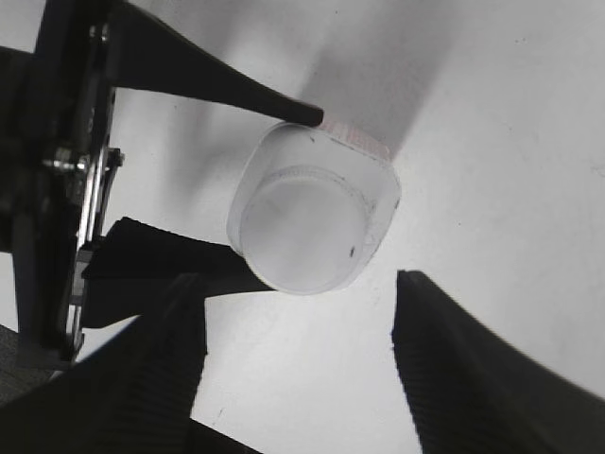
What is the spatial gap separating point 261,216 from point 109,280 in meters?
0.06

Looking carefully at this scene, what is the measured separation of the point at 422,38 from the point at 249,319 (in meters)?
0.19

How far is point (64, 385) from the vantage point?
0.07m

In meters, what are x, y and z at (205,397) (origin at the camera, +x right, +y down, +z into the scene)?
(-0.066, 0.125, 0.311)

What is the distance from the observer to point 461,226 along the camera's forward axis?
0.26m

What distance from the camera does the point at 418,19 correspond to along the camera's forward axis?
230 mm

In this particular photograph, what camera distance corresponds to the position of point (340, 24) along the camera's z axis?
0.772ft

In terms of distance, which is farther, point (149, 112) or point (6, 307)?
point (6, 307)

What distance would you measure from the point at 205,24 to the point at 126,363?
20.9 centimetres

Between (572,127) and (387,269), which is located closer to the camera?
(572,127)

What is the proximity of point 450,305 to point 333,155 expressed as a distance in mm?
75

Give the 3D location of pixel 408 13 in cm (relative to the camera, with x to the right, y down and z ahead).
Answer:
(5.1, -9.6, 22.9)

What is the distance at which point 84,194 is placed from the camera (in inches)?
6.23

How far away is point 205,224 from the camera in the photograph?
0.905ft

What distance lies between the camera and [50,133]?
13.2 centimetres

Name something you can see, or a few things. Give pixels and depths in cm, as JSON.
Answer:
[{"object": "cap", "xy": [304, 226], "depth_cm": 13.6}]

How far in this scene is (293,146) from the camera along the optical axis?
160 mm

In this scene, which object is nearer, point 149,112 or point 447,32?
point 447,32
